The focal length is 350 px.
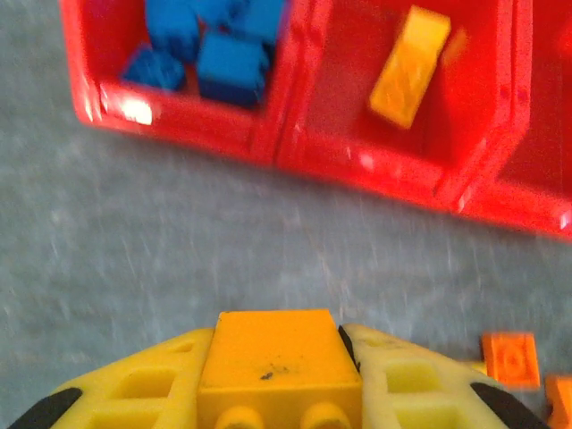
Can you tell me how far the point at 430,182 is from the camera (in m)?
0.22

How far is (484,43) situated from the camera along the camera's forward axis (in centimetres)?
21.8

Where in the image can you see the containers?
[357,165]

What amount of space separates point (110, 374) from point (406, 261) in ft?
0.71

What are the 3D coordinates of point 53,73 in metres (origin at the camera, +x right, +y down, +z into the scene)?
(-0.158, -0.098, 0.241)

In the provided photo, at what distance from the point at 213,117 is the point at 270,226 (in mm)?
80

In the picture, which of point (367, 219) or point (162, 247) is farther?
point (367, 219)

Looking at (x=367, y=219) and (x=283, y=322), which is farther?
(x=367, y=219)

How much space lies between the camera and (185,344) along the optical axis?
0.08m

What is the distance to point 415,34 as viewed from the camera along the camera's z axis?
26.0 centimetres

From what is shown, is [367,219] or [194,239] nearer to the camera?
[194,239]

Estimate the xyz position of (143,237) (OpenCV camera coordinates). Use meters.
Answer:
(-0.089, 0.014, 0.226)

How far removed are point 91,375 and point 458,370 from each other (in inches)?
2.80

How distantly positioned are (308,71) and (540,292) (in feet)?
0.77

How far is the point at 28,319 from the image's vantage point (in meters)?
0.20

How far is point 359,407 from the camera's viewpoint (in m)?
0.07

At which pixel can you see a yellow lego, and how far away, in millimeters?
(279, 358), 77 millimeters

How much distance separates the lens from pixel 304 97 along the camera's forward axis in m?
0.19

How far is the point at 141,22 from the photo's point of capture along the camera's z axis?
241 mm
